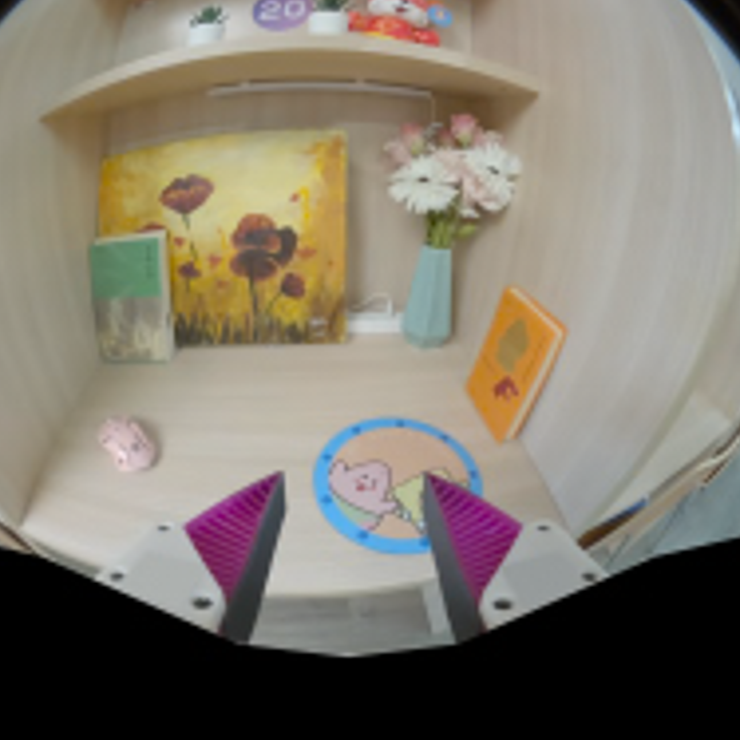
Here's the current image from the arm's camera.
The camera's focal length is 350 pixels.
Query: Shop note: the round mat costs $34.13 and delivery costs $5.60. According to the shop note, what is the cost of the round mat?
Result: The round mat costs $34.13.
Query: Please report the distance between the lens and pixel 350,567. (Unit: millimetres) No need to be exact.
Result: Approx. 325 mm
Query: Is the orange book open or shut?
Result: The orange book is shut.
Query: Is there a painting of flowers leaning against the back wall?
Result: Yes, a painting of flowers is leaning against the back wall.
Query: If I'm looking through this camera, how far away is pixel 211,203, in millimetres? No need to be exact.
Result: Approx. 507 mm
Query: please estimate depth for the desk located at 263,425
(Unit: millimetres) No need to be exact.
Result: Approx. 480 mm
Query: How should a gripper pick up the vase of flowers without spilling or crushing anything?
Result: Grip the vase body gently, keep upright
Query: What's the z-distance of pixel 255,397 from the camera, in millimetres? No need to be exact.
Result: Approx. 525 mm
